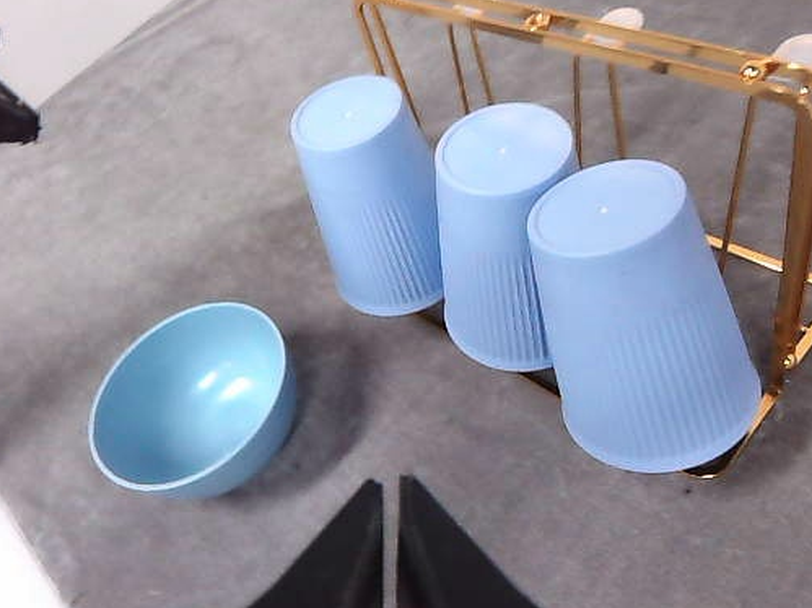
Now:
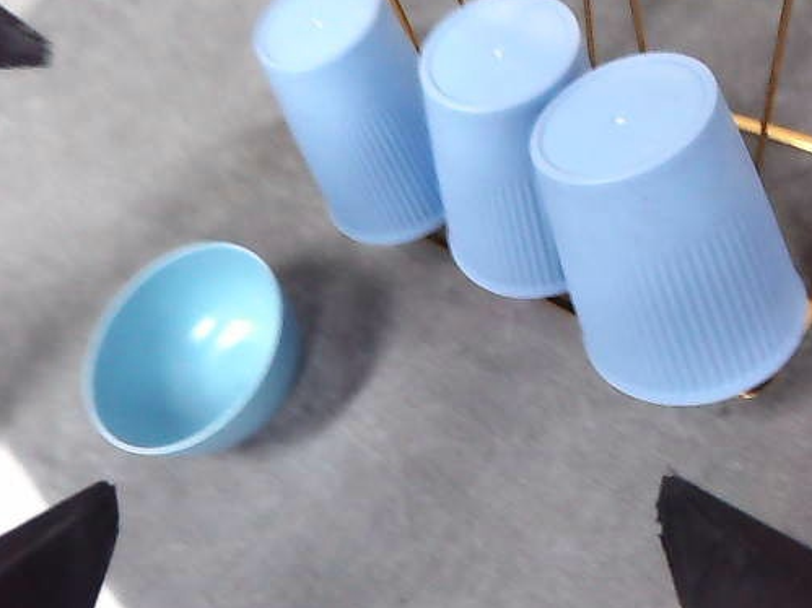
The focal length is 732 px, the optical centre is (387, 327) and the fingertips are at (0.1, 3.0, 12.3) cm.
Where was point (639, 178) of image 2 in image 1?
[619, 255]
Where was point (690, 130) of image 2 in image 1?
[663, 219]
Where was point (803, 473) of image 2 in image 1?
[757, 551]
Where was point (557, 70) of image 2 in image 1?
[551, 169]
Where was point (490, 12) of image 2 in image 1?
[497, 116]
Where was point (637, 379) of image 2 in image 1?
[610, 443]
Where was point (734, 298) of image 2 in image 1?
[697, 372]
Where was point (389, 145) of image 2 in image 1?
[400, 227]
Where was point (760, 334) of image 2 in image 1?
[719, 410]
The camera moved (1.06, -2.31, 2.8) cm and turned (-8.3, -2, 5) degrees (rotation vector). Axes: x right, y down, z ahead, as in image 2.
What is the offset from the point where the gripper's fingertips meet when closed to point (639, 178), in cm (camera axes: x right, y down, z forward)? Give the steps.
Same point in image 1: (619, 255)
Lens distortion: small
With the camera's turn undone = (619, 255) rotated by (8.3, 2, -5) degrees = (642, 122)
Parallax in y = 122 - 178 = -56 px
Pixels from centre = 122 - 327 = -205 px
Depth = (focal length * move down - pixels from centre * move ahead) / parallax = (732 * (-2.31) - (-205) * 2.8) / (-56) = (-1690.92 - (-574)) / (-56) = -1116.92 / (-56) = 19.9 cm
Right of the camera = (x - centre x) * depth / focal length = (639 - 387) * 19.9 / 732 = 6.9 cm
Down from the camera = (y - centre y) * depth / focal length = (178 - 327) * 19.9 / 732 = -4.1 cm
Offset = (right, down, depth) - fingertips = (6.9, -4.1, 19.9) - (0.1, 3.0, 12.3) = (6.8, -7.1, 7.6) cm
Between the fingers? no
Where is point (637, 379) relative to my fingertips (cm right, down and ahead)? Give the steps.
Same point in image 1: (610, 443)
Lens distortion: small
With the camera's turn undone = (610, 443) rotated by (8.3, 2, -5) degrees = (640, 316)
Parallax in y = 316 - 379 = -63 px
Pixels from centre = 316 - 327 = -11 px
Depth = (focal length * move down - pixels from centre * move ahead) / parallax = (732 * (-2.31) - (-11) * 2.8) / (-63) = (-1690.92 - (-30.8)) / (-63) = -1660.12 / (-63) = 26.4 cm
Right of the camera = (x - centre x) * depth / focal length = (637 - 387) * 26.4 / 732 = 9.0 cm
Down from the camera = (y - centre y) * depth / focal length = (379 - 327) * 26.4 / 732 = 1.9 cm
Offset = (right, down, depth) - fingertips = (9.0, 1.9, 26.4) - (0.1, 3.0, 12.3) = (8.9, -1.1, 14.1) cm
Between the fingers? no
